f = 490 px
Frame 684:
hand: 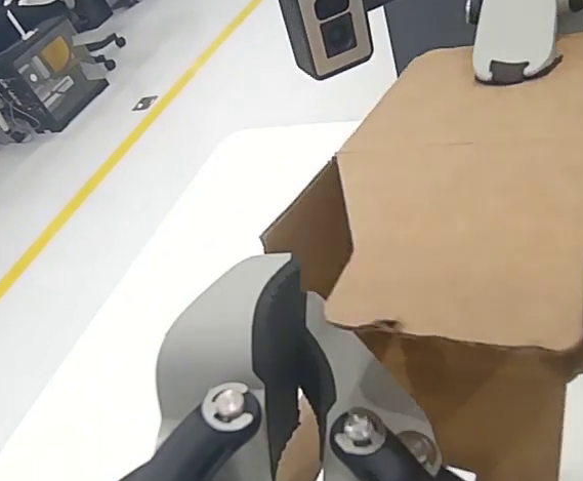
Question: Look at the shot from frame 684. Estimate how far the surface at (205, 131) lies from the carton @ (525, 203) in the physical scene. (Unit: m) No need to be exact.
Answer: 2.15

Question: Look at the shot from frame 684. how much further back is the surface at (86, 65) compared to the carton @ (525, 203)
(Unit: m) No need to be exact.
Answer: 2.87

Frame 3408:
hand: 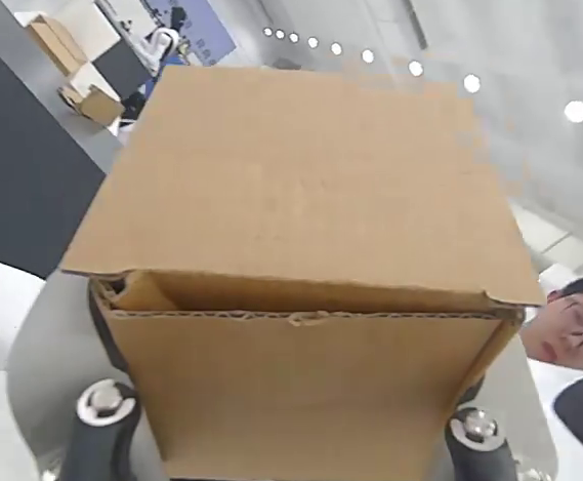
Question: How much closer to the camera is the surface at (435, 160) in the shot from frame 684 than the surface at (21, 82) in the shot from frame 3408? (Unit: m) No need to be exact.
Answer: 0.94

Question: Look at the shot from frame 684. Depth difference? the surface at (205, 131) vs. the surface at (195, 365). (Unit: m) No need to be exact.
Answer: 2.07

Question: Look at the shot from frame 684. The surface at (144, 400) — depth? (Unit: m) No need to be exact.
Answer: 0.42

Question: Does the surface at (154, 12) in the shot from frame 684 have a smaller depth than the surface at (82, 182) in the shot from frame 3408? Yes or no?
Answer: no

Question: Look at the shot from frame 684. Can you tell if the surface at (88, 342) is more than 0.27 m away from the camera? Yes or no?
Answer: yes

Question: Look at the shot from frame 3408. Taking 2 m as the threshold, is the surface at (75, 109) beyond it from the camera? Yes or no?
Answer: no

